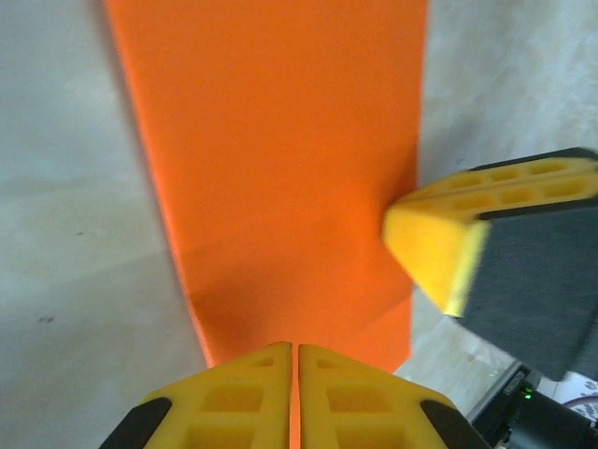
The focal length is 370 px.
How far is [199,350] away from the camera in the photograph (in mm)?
96

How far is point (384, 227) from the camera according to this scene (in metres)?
0.132

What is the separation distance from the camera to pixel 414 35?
115mm

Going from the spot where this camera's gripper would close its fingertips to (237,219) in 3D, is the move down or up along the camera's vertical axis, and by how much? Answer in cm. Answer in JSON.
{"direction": "up", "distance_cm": 3.6}

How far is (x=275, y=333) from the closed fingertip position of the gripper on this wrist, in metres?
0.020

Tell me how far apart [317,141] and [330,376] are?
0.061 meters

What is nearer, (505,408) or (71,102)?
(71,102)

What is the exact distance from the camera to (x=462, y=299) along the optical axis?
10.8 centimetres

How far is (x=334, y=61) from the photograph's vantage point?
97mm

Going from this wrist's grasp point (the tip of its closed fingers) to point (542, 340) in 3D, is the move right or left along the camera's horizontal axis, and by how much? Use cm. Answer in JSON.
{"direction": "right", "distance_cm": 7.0}

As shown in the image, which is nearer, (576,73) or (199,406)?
(199,406)

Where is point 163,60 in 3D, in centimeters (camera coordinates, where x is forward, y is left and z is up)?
(6.9, 2.5, 3.2)

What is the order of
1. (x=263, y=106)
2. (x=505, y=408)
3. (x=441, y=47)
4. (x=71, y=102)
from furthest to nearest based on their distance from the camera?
(x=505, y=408) → (x=441, y=47) → (x=263, y=106) → (x=71, y=102)

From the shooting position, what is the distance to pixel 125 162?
2.79 inches

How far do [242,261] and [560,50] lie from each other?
21.7cm

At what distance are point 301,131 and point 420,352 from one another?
0.149 meters

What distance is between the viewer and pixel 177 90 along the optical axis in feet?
0.239

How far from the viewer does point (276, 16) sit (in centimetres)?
8.2

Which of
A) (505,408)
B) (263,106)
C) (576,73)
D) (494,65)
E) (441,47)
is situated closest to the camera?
(263,106)

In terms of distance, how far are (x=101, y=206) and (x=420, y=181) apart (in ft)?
0.378

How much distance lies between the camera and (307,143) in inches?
3.92

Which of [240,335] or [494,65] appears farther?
[494,65]

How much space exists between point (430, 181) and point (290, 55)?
86 millimetres

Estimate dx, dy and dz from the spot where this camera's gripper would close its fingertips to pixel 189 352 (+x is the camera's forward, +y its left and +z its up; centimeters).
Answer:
(0.1, 2.8, 0.2)

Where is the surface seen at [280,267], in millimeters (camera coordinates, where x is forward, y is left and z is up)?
(107, 3, -12)

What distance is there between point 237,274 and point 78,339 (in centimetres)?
3.8

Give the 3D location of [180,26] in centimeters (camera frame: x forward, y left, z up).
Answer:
(7.0, 2.1, 3.8)
